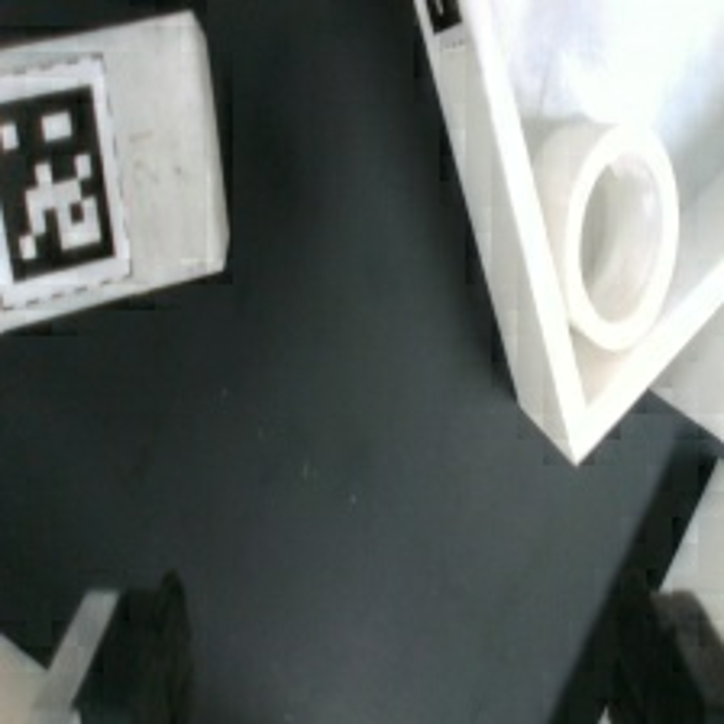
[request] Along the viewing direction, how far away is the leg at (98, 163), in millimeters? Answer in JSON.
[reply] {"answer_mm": 106}
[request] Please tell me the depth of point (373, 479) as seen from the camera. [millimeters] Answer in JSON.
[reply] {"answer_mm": 161}
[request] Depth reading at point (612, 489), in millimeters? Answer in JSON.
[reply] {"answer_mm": 182}
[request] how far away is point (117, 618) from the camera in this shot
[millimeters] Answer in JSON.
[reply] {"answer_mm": 74}
